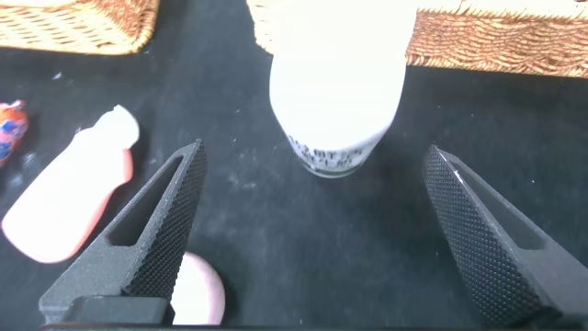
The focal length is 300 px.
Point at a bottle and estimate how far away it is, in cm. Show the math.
Location: (51, 217)
Edges: (25, 253), (133, 118)
Size in pixels = √((133 - 25)² + (253 - 118)²) = 173 px
True size ≈ 12.2 cm
Distance = focal length × true size / size in pixels = 300 × 12.2 / 173 = 21.2 cm
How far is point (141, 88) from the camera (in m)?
0.247
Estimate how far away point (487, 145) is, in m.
0.206
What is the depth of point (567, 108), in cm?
20.3
